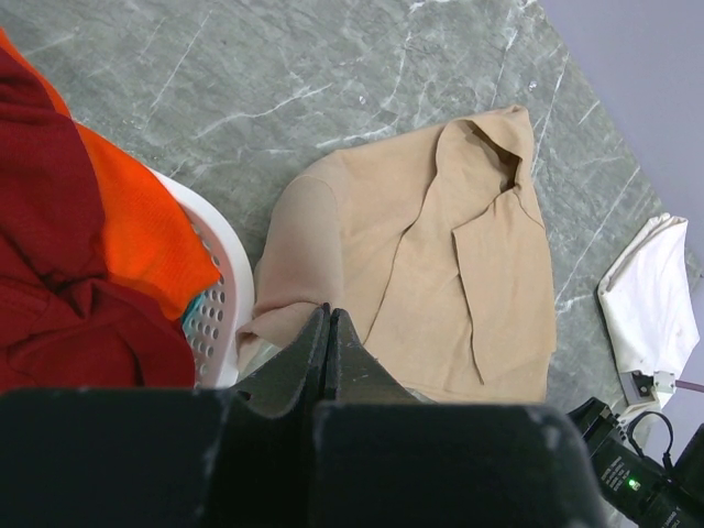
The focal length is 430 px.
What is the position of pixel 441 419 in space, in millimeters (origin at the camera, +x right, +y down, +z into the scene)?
(7, 12, 33)

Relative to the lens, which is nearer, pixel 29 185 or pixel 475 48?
pixel 29 185

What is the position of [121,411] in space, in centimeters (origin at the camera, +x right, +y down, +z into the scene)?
(-1.8, 1.1, 3.3)

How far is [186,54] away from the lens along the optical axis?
31.3 cm

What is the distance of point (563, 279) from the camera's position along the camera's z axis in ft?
1.915

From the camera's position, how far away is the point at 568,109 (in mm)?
564

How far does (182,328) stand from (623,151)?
67.3 centimetres

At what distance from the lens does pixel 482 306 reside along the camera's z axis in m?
0.493

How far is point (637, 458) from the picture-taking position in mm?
420

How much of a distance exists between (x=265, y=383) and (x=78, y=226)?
0.484 ft

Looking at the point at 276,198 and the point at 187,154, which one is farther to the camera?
the point at 276,198

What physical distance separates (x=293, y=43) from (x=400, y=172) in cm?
15.0

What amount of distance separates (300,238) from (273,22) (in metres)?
0.209

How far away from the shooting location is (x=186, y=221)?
0.239m

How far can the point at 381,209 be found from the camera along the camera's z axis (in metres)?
0.410

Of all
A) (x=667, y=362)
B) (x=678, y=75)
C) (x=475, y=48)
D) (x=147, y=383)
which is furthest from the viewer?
(x=667, y=362)

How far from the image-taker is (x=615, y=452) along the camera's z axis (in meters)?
0.426
